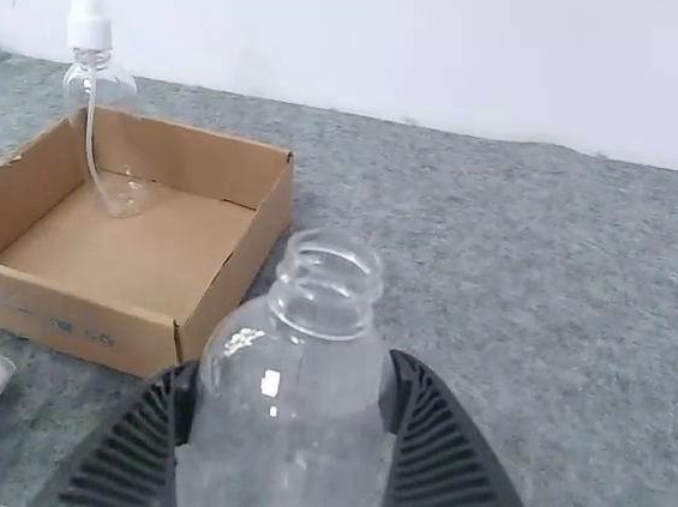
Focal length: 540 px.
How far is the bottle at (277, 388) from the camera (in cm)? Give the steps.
True size ~ 4.2 cm
Endpoints: (198, 384), (391, 395)
Size in pixels = sqrt((391 - 198)**2 + (395 - 384)**2) = 193 px
Distance = focal length * true size / size in pixels = 540 * 4.2 / 193 = 11.8 cm
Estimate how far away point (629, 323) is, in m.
0.353
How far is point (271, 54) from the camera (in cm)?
51.1
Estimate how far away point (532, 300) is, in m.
0.362
